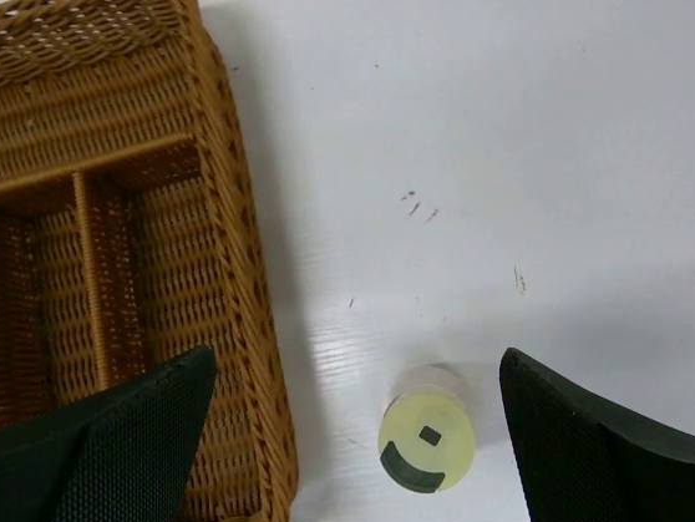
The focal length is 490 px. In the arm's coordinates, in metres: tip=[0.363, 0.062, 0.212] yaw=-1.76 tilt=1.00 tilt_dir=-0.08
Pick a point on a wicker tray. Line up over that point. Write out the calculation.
Wicker tray: at (112, 249)
Going straight down, the gripper lands at: (413, 355)
Error right in the picture ≈ -0.206 m
Error up in the picture ≈ 0.072 m
Picture right, in the arm's axes = (cos(yaw), sin(yaw)) = (cos(-1.76), sin(-1.76)) = (-0.188, -0.982)
Picture up, in the arm's axes = (-sin(yaw), cos(yaw)) = (0.982, -0.188)
Move = error right × picture right + error up × picture up = -0.206 × (-0.188, -0.982) + 0.072 × (0.982, -0.188) = (0.109, 0.189) m
Target = tip + move = (0.363, 0.062) + (0.109, 0.189) = (0.472, 0.251) m
Distance to move = √(0.109² + 0.189²) = 0.218 m
Already lined up (within 0.02 m)? 0.218 ≥ 0.02, so no
